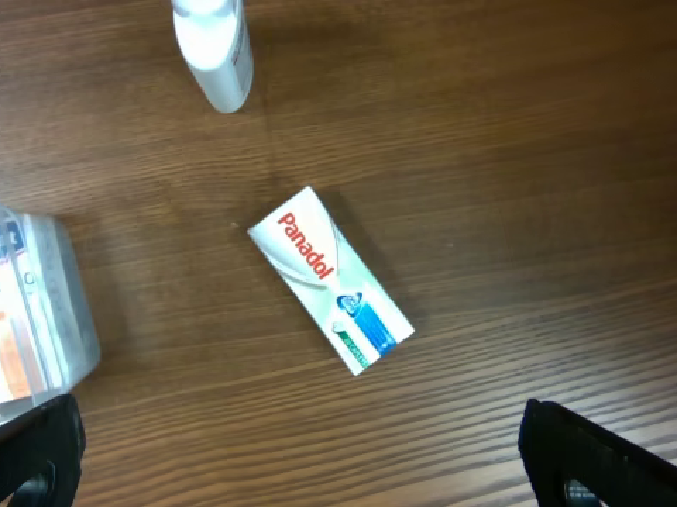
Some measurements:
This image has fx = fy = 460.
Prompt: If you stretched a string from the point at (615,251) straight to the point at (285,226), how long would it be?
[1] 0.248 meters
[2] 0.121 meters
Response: 1

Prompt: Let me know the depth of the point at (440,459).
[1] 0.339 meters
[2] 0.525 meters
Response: 1

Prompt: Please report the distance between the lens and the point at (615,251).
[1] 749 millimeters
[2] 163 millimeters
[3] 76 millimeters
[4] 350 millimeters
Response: 4

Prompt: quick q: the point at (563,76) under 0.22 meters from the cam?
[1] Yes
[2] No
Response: 2

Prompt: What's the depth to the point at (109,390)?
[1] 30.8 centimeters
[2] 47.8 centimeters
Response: 1

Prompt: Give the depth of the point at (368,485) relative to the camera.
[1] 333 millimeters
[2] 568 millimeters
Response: 1

